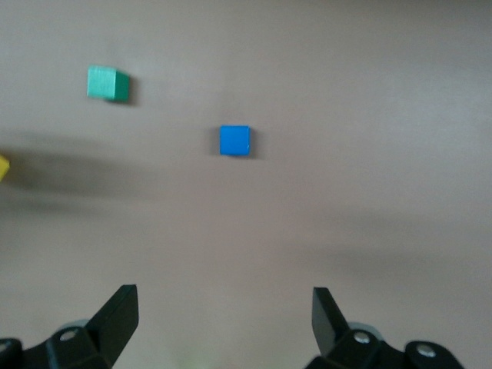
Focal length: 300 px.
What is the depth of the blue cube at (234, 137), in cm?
51.3
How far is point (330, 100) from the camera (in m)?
0.54
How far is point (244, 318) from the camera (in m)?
0.62
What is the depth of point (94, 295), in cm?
62.2
